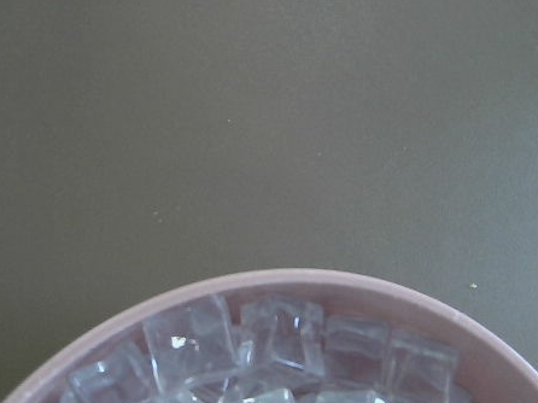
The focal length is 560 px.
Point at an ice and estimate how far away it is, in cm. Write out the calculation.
Pixel: (189, 342)
Endpoints: (149, 353), (229, 334)
Apparent size = √((229 - 149)² + (353 - 334)²) = 82 px
Physical size ≈ 2.5 cm
Distance = focal length × physical size / apparent size = 560 × 2.5 / 82 = 17.1 cm
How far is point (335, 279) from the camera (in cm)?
16.2
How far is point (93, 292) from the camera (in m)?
0.233
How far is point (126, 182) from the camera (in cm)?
24.2
